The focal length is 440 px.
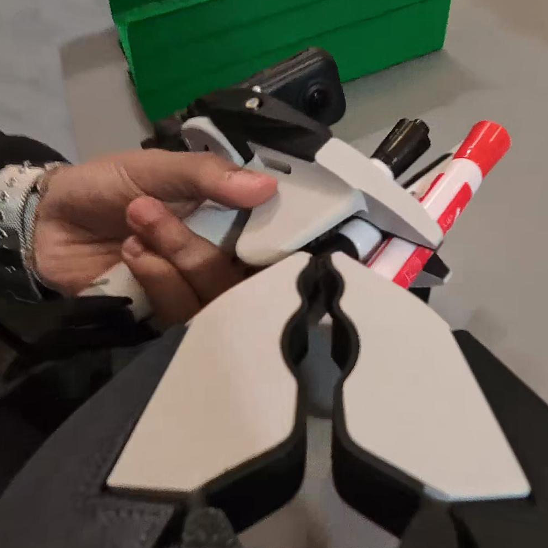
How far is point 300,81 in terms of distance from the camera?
252mm

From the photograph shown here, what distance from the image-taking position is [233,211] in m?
0.201

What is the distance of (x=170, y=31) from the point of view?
33.7 centimetres

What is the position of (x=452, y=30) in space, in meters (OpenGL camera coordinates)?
(0.186, 0.248, -0.439)

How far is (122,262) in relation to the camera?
20.4 centimetres

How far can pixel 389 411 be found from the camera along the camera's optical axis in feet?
0.247

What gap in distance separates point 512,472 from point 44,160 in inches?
9.60

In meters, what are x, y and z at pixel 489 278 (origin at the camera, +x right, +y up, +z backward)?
(0.125, -0.003, -0.240)

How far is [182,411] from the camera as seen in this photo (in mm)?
79

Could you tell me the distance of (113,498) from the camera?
66mm

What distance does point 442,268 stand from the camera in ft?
0.547

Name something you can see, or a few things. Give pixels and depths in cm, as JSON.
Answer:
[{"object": "red marker", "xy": [460, 182], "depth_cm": 16.8}, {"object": "green bin", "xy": [286, 0], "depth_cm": 34.3}]
